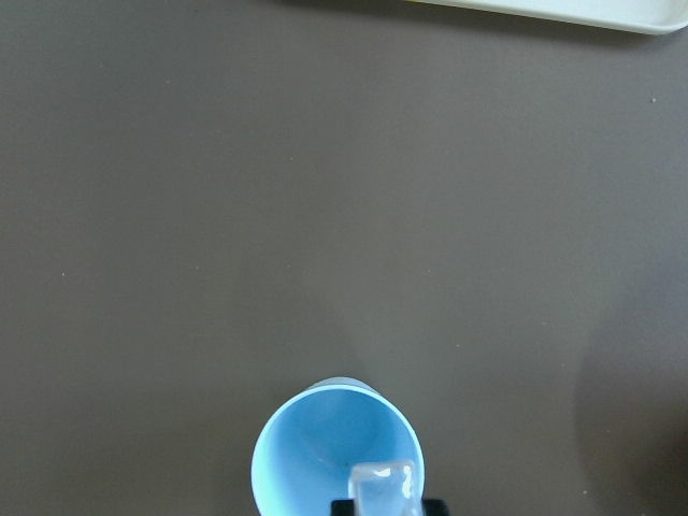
**Distance of pixel (x=131, y=157) from the lens? Reply in plain English.**
31.5cm, roughly.

**Distance of pixel (x=656, y=182) from the lens? Reply in plain English.**
31.1cm, roughly.

**Distance of pixel (x=307, y=464) from the lens? Reply in plain English.**
29.0cm, roughly.

**Distance of pixel (x=385, y=22) from the lens? Reply in plain English.**
32.0cm, roughly.

**Distance of pixel (x=466, y=84) from the lens? Reply in plain English.**
31.7cm, roughly.

**Distance of pixel (x=176, y=99) from the lens? Reply in plain English.**
31.8cm, roughly.

**What is the distance between the camera and pixel (x=546, y=286)? Reply in plain English.**
Around 30.8cm.

